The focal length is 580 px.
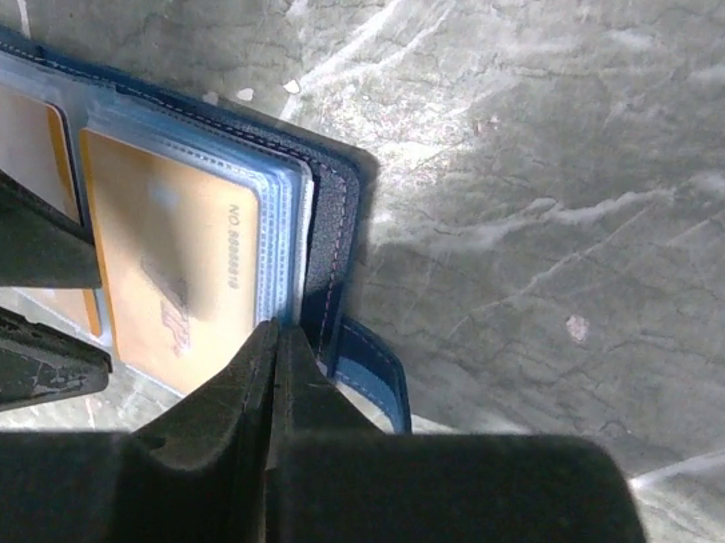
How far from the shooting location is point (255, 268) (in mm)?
141

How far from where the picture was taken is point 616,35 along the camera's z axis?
0.089 m

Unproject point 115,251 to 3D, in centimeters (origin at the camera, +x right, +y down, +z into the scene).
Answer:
(-7.3, -0.6, 16.4)

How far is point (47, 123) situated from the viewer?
0.155 metres

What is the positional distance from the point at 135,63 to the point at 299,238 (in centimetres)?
6.2

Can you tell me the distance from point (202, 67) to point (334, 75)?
0.035 metres

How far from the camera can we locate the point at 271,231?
13.3 cm

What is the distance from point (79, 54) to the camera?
147mm

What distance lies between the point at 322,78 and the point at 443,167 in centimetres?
3.0

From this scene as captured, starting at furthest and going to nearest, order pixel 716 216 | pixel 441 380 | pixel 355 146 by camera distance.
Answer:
pixel 441 380 → pixel 355 146 → pixel 716 216

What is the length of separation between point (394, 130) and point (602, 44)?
0.039 meters

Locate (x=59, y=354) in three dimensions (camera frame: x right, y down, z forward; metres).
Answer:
(-0.072, 0.020, 0.130)

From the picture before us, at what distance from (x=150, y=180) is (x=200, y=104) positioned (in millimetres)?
24

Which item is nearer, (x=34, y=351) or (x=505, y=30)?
(x=505, y=30)

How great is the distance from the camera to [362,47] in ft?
0.355

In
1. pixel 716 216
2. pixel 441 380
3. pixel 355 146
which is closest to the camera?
pixel 716 216

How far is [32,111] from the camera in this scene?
15.6 cm

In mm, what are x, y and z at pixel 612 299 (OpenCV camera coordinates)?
(44, 5, 109)

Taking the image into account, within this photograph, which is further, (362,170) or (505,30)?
(362,170)

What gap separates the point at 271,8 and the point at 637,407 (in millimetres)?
106

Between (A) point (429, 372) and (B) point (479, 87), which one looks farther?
(A) point (429, 372)

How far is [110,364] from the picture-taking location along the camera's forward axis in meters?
0.144

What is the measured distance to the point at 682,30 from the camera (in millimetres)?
85
